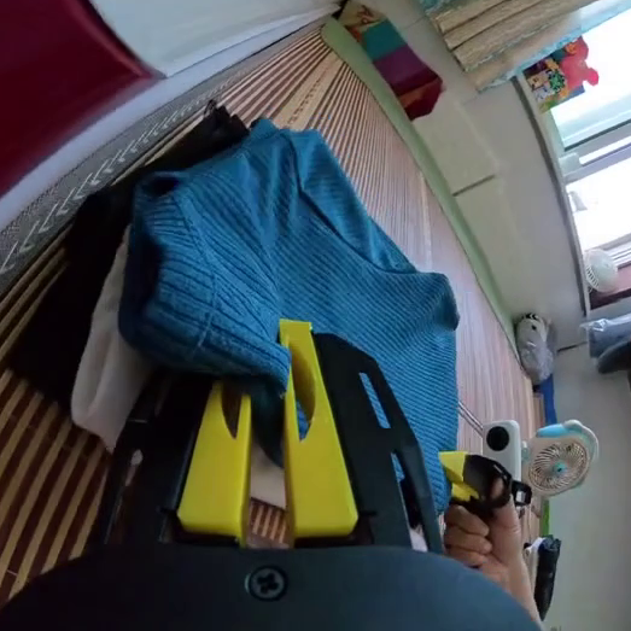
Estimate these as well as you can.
From where this photo was taken, how far away is the spot at (428, 100)?
=> around 1.52 meters
From where this photo was taken, how far away is the spot at (473, 100)?
=> around 1.47 meters
From where this photo was taken, how far away is the spot at (541, 409)?
=> around 2.20 meters
From where this photo was taken, how far away is the spot at (390, 39)?
=> around 1.33 meters
From where this photo was taken, how far away is the spot at (550, 240)?
=> around 1.89 meters
